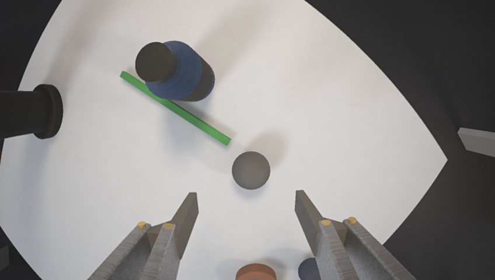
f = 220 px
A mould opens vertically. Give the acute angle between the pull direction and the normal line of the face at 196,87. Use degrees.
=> 90
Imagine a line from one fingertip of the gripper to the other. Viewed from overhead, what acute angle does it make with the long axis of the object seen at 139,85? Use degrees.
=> 33
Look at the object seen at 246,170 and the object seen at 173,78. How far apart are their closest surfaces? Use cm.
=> 8
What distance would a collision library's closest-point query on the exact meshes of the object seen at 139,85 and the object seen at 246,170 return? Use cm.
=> 2
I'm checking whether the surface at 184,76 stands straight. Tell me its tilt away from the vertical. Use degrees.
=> 30
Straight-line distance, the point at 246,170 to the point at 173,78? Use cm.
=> 12
